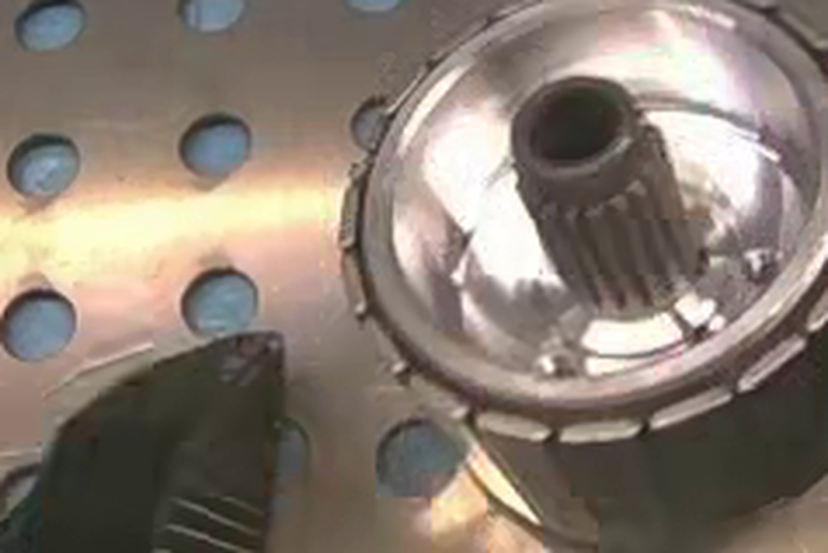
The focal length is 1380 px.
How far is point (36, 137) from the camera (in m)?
0.130
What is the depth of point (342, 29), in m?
0.134
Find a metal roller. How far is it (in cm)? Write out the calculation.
Position in the image: (621, 259)
Edge pixels: (482, 24), (807, 484)
Span in pixels = sqrt((807 - 482)^2 + (484 - 24)^2) = 563 px
Real span ≈ 4.0 cm
Distance = focal length * real span / span in pixels = 1380 * 4.0 / 563 = 9.8 cm
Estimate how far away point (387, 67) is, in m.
0.131
